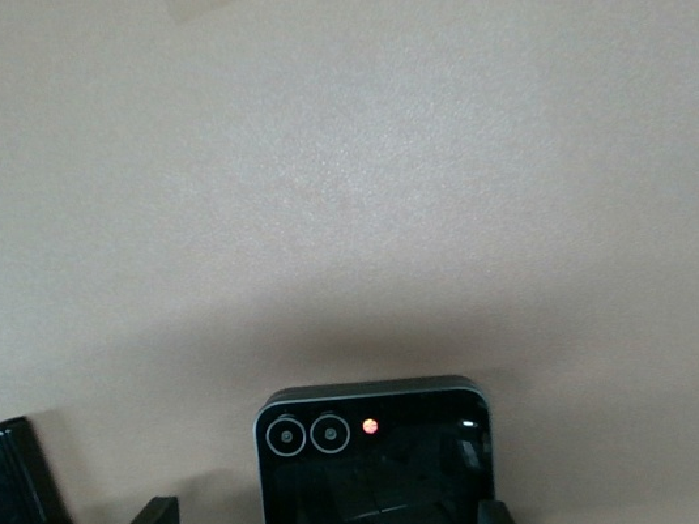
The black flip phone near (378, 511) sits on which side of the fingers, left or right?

The side of the gripper that the black flip phone near (378, 511) is on is the right.

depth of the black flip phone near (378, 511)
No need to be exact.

In camera coordinates, the black flip phone near (378, 511) has a depth of 6 in.

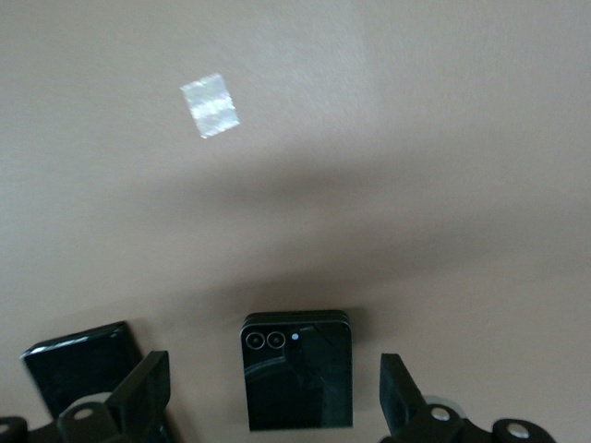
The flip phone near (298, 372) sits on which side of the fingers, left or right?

The side of the gripper that the flip phone near (298, 372) is on is the right.

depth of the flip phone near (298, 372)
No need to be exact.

In camera coordinates, the flip phone near (298, 372) has a depth of 9 in.

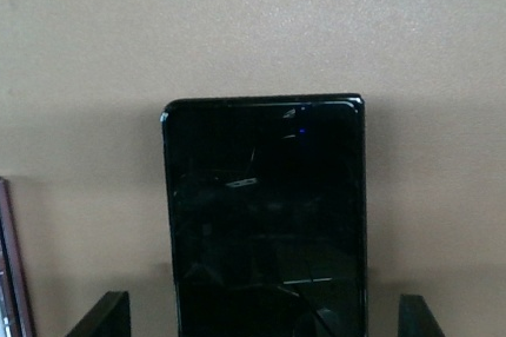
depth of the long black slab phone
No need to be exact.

In camera coordinates, the long black slab phone has a depth of 6 in.

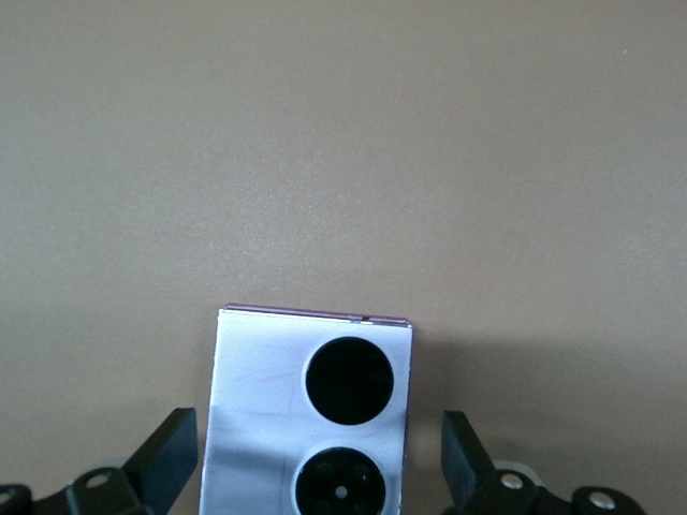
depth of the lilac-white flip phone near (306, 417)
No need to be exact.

In camera coordinates, the lilac-white flip phone near (306, 417) has a depth of 5 in.

